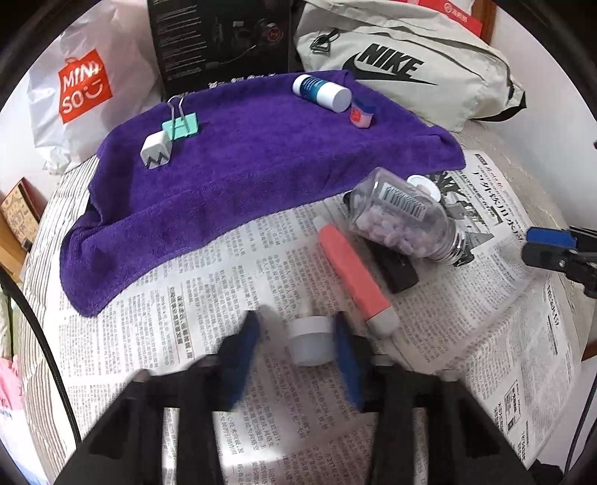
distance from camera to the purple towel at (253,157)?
186 millimetres.
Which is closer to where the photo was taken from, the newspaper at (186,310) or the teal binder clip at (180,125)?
The newspaper.
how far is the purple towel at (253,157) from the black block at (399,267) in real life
149 millimetres.
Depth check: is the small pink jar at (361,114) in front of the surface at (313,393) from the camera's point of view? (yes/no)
No.
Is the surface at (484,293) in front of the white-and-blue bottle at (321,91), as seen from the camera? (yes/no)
Yes.
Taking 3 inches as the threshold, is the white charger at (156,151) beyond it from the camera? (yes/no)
Yes.
